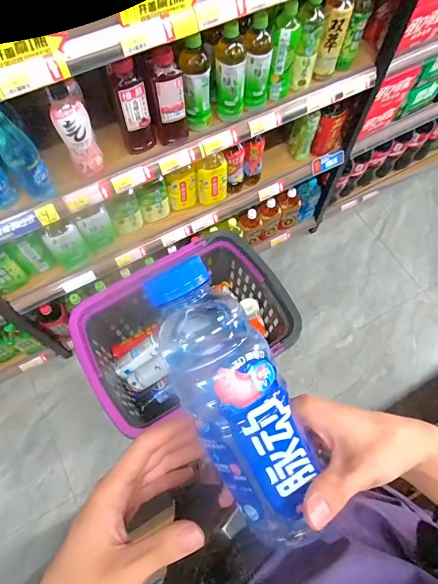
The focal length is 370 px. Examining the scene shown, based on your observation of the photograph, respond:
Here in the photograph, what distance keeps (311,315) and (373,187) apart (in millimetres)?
713

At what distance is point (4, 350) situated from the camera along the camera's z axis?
1286mm

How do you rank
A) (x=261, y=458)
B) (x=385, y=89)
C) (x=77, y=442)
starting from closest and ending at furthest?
(x=261, y=458) < (x=385, y=89) < (x=77, y=442)

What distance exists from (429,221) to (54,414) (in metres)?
1.915

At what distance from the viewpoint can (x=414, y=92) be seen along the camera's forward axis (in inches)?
49.54

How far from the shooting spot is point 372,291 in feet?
5.373

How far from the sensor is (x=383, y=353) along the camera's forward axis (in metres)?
1.569

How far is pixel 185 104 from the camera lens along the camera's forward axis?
32.94 inches

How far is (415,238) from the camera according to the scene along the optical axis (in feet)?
6.000

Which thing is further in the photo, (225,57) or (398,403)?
(398,403)

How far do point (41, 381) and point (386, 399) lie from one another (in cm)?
138.4

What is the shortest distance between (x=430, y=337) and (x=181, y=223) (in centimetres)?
115.4

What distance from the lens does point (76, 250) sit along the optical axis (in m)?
1.040

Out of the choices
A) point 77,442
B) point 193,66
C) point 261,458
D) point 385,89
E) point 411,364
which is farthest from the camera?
point 411,364

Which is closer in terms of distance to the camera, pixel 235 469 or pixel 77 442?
pixel 235 469

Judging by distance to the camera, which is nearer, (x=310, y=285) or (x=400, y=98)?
(x=400, y=98)

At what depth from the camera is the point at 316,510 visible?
22.5 cm

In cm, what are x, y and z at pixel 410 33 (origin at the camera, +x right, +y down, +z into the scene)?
(50.1, -67.7, 98.0)

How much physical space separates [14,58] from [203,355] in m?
0.577

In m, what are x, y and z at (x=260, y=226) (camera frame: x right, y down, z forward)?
(0.161, -0.258, 1.467)

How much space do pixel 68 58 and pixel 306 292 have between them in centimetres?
135.8

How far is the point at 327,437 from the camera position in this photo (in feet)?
0.906

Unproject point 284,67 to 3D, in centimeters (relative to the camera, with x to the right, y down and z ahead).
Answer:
(15.3, -52.1, 86.9)
